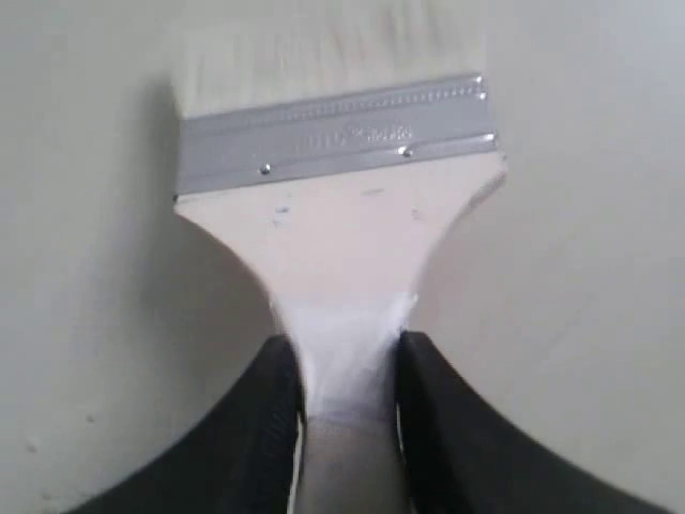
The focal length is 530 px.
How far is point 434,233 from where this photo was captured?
0.13 meters

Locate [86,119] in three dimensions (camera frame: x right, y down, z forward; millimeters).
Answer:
(-97, -43, 203)

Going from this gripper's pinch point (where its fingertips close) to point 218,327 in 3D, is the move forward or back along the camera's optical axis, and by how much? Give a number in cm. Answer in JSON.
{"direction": "forward", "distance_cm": 7.3}

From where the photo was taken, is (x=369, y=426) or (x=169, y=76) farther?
(x=169, y=76)

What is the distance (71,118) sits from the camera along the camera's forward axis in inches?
8.01

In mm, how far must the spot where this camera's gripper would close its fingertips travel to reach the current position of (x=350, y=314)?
13

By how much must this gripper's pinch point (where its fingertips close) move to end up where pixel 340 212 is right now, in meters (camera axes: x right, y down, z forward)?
(-0.002, -0.037, 0.016)

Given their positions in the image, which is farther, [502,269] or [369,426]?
[502,269]

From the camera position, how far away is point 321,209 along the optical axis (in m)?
0.14

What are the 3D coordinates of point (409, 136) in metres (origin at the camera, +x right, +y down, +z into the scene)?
(0.018, -0.026, 0.141)

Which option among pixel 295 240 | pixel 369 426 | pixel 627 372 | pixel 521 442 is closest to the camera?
pixel 521 442

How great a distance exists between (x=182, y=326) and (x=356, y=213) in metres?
0.09

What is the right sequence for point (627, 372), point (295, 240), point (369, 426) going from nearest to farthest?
point (369, 426), point (295, 240), point (627, 372)

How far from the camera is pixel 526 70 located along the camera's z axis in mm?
194

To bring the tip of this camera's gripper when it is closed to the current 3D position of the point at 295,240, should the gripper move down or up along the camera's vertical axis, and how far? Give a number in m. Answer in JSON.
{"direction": "up", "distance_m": 0.030}

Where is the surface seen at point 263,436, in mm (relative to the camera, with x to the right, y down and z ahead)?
(-11, 30, 79)

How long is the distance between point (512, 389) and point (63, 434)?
0.16 meters

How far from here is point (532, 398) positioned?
18.4 cm

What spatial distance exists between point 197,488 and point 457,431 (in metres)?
0.04

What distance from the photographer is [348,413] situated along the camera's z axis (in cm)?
10.5

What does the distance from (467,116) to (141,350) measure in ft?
0.46

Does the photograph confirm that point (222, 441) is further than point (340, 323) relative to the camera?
No

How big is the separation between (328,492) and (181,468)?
0.04 m

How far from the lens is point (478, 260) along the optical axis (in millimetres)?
189

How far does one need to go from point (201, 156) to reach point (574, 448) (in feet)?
0.51

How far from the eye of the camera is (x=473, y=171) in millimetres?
135

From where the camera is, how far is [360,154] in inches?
5.53
